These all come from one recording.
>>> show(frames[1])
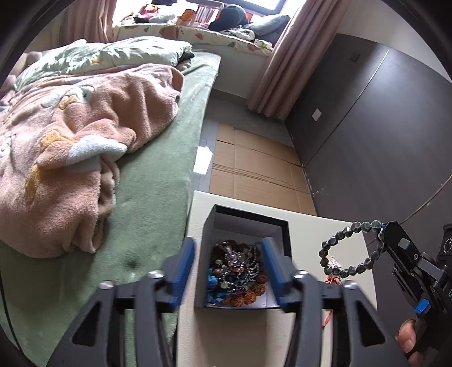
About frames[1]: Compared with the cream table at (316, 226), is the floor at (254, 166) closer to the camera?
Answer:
No.
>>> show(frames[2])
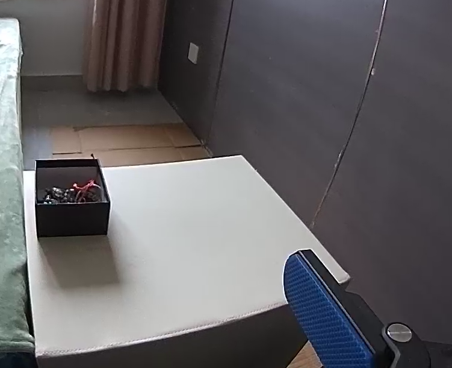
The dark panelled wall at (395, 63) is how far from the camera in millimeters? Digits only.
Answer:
799
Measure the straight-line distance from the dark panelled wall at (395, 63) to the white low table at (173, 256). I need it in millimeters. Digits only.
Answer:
683
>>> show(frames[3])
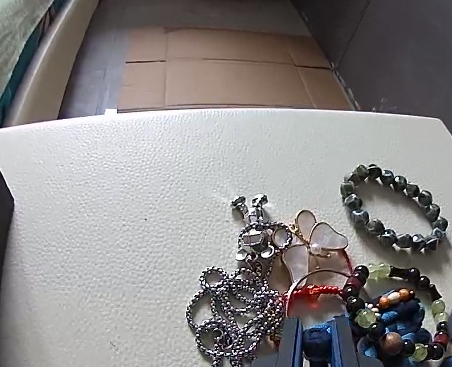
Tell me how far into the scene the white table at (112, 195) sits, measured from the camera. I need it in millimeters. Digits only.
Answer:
181
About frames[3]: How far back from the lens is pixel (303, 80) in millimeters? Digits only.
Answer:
1072
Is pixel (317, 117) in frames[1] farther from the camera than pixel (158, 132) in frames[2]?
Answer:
No.
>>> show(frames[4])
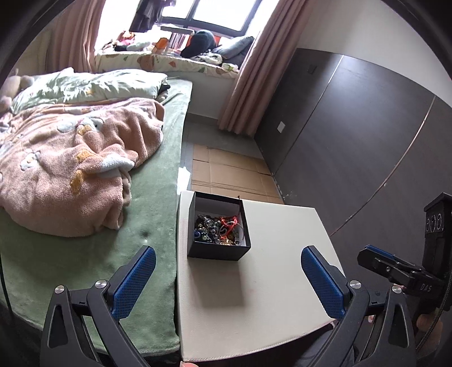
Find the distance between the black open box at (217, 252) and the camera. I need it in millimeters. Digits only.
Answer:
298
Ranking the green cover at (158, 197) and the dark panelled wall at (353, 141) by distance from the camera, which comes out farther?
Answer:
dark panelled wall
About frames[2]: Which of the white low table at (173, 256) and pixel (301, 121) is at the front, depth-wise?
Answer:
white low table at (173, 256)
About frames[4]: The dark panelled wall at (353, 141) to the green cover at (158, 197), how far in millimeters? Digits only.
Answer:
958
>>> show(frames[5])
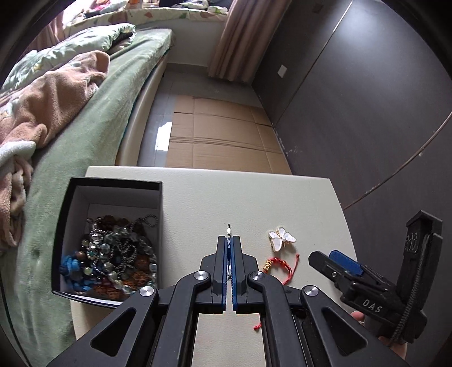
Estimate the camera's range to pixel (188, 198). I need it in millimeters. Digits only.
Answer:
219
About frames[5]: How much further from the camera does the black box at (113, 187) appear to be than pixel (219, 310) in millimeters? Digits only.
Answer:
84
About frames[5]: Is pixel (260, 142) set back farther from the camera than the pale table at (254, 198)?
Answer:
Yes.
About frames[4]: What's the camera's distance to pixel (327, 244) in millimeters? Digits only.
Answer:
450
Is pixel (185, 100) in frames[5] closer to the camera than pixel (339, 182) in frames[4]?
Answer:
No.
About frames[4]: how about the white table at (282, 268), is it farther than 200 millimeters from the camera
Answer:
Yes.
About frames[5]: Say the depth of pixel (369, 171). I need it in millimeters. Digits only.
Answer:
494
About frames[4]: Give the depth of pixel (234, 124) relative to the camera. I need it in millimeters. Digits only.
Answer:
1679
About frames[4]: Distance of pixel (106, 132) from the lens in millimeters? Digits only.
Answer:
345
